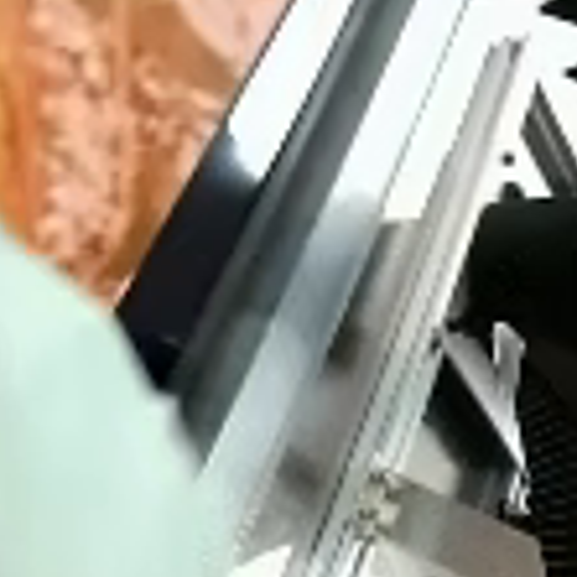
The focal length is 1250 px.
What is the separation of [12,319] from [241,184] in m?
0.165

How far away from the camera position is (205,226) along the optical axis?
575 millimetres

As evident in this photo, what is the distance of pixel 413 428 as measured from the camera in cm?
64.8

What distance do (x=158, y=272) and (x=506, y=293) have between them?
227mm

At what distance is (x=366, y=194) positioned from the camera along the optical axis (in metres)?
0.653

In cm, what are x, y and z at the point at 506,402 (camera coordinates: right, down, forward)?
(12.5, 6.5, 73.0)

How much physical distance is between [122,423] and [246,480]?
3.03 inches

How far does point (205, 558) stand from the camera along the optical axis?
532 mm

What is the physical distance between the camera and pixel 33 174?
0.484 m

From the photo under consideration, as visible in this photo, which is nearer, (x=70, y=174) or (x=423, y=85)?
(x=70, y=174)

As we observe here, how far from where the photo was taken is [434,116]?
0.725 meters

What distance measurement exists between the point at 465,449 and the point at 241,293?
0.651 ft

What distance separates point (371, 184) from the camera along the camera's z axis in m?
0.659

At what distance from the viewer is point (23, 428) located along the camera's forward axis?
1.527ft

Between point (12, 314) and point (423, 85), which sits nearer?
point (12, 314)

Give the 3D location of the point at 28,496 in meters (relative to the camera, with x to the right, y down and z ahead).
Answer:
(-0.096, 0.077, 0.465)

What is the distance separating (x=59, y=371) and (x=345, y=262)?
195 mm

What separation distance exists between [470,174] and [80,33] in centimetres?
30.0

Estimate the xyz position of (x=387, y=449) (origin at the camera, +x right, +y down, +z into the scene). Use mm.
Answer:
(49, 79, 628)

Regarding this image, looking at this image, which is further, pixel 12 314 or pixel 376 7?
pixel 376 7

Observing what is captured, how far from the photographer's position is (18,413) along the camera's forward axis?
0.464 metres
